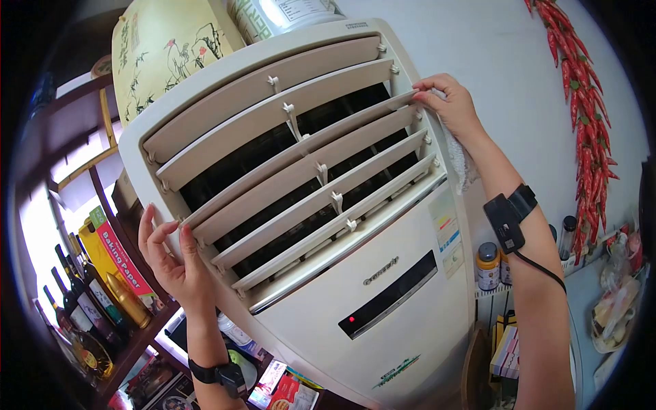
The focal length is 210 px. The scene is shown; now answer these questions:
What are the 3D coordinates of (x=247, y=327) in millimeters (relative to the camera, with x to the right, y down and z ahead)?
(-132, 176, 261)

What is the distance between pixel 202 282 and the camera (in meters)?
0.20

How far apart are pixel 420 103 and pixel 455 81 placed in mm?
74

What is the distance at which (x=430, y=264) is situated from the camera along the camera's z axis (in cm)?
35.8

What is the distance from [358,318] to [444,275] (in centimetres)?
20.4

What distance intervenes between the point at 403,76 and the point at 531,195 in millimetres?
272

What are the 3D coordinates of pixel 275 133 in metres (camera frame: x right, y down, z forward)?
(-0.111, -0.142, 0.361)

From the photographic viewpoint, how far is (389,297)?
0.33 metres

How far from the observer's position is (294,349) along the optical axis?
29.1 centimetres

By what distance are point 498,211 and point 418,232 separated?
0.15 m

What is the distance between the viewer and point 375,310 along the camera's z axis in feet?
1.08

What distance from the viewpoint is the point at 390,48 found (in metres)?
0.27

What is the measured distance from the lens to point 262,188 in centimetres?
25.3

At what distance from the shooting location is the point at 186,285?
18.4cm

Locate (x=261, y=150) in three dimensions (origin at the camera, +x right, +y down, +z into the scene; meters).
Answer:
(-0.132, -0.106, 0.349)

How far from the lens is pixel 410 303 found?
1.183ft
